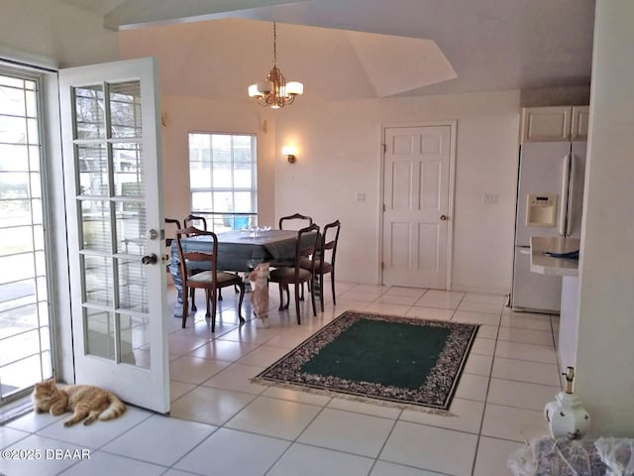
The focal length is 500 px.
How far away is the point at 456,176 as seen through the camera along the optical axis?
5.94 m

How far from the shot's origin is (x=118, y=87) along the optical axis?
2.72 meters

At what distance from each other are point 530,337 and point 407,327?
1.05m

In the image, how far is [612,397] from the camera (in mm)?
2379

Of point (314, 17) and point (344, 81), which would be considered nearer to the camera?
point (314, 17)

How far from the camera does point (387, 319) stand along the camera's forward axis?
15.8 feet

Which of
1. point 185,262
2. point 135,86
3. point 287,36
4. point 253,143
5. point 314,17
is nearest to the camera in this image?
point 135,86

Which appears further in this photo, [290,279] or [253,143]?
[253,143]

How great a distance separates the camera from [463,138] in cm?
587

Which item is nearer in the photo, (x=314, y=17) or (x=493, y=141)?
(x=314, y=17)

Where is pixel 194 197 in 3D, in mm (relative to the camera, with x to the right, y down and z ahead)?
(-1589, -521, 6469)

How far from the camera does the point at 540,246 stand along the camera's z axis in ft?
11.8

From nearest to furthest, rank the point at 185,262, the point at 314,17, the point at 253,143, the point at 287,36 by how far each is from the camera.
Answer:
the point at 314,17 → the point at 185,262 → the point at 287,36 → the point at 253,143

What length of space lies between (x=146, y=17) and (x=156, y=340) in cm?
197

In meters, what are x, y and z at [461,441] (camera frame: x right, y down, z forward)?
(0.74, 1.05, 2.56)

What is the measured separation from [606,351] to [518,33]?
8.00ft

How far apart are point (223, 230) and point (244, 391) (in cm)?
372

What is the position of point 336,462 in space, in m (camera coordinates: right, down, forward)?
(0.09, 1.07, 2.37)

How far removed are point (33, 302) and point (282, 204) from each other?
416 centimetres

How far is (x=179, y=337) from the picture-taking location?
4.28 metres

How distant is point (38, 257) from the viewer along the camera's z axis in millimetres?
3053

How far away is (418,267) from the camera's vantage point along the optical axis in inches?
246

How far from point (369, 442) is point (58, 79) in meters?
2.66
